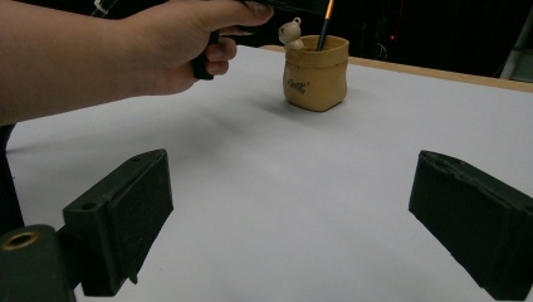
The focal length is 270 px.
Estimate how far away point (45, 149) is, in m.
0.339
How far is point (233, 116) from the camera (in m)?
0.364
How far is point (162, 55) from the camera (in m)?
0.247
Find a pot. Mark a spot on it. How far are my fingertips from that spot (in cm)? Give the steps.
Where the fingertips would meet: pixel (287, 166), depth ≈ 11.2 cm
Pot: pixel (314, 72), depth ≈ 32.1 cm
Forward = object depth - fingertip depth = 32.1 - 11.2 = 20.9 cm
Right of the fingertips ≈ 4.9 cm
Down from the fingertips ≈ -9.9 cm
Total distance = sqrt(forward^2 + right^2 + down^2) = sqrt(20.9^2 + 4.9^2 + (-9.9)^2) = 23.6 cm
